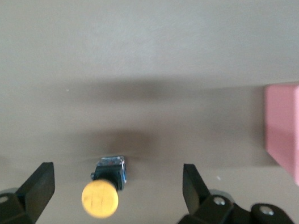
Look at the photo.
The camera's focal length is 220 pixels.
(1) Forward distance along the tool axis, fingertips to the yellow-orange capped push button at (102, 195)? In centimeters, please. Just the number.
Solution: 5.2
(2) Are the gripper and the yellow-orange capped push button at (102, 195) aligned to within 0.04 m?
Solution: No
